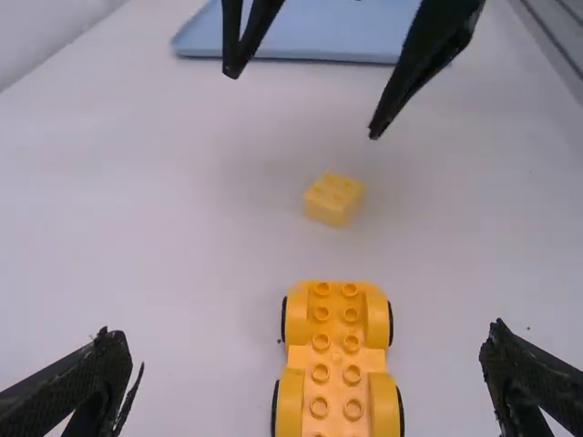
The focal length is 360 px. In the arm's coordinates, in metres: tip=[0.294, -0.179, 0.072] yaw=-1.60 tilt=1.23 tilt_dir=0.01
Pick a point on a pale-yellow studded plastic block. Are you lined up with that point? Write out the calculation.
Pale-yellow studded plastic block: at (337, 391)
Going straight down, the gripper lands at: (318, 434)
Gap right in the picture ~ 0.009 m
Gap up in the picture ~ 0.018 m
Picture right, in the arm's axes = (cos(yaw), sin(yaw)) = (cos(-1.60), sin(-1.60)) = (-0.029, -1.000)
Picture up, in the arm's axes = (-sin(yaw), cos(yaw)) = (1.000, -0.029)
Move = gap right * picture right + gap up * picture up = 0.009 * (-0.029, -1.000) + 0.018 * (1.000, -0.029) = (0.018, -0.010) m
Goal = tip + move = (0.294, -0.179) + (0.018, -0.010) = (0.312, -0.189) m
Distance to move = sqrt(0.018**2 + (-0.010)**2) = 0.021 m
Lined up (within 0.02 m)? 0.021 >= 0.02, so no
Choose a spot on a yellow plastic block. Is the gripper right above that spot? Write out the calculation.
Yellow plastic block: at (334, 196)
Going straight down, the gripper lands at: (318, 434)
Gap right in the picture ~ 0.018 m
Gap up in the picture ~ 0.154 m
Picture right, in the arm's axes = (cos(yaw), sin(yaw)) = (cos(-1.60), sin(-1.60)) = (-0.029, -1.000)
Picture up, in the arm's axes = (-sin(yaw), cos(yaw)) = (1.000, -0.029)
Move = gap right * picture right + gap up * picture up = 0.018 * (-0.029, -1.000) + 0.154 * (1.000, -0.029) = (0.153, -0.022) m
Goal = tip + move = (0.294, -0.179) + (0.153, -0.022) = (0.447, -0.201) m
Distance to move = sqrt(0.153**2 + (-0.022)**2) = 0.155 m
Lined up (within 0.02 m)? 0.155 >= 0.02, so no
